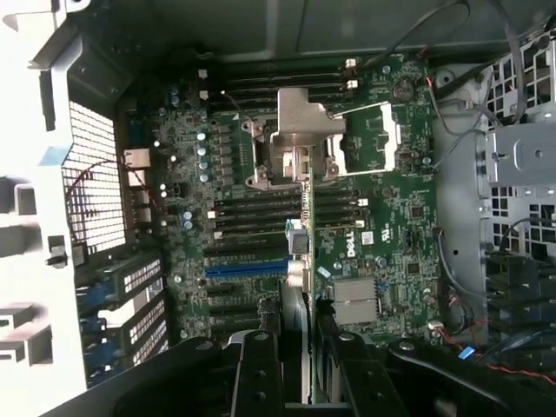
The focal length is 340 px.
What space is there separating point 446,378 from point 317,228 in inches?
10.14

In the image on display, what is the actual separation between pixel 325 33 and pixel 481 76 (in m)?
0.186

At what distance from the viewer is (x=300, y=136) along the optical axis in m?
0.130

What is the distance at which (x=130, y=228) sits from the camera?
32.0 centimetres

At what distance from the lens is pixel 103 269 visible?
249 millimetres

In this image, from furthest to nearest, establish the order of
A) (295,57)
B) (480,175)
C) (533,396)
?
1. (480,175)
2. (295,57)
3. (533,396)

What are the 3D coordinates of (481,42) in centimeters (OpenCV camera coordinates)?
(20.2, -16.9, 33.4)

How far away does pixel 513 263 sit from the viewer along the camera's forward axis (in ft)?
0.924

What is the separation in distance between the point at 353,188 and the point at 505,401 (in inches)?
11.25

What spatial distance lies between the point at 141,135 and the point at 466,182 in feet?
1.132

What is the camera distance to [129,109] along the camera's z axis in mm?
317

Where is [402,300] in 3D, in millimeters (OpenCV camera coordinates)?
(131, 91, 357)

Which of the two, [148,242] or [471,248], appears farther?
[471,248]

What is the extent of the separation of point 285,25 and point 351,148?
0.131 metres

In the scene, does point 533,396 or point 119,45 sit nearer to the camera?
point 533,396

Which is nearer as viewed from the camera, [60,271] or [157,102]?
[60,271]

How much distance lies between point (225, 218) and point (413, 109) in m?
0.221

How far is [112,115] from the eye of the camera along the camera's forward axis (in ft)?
1.006

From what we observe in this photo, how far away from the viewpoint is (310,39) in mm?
307

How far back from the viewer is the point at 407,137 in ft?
1.144

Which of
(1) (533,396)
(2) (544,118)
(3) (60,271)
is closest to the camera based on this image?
(1) (533,396)

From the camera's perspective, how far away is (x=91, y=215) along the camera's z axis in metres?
0.255

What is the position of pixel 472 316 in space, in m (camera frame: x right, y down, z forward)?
(0.203, 0.108, 0.352)
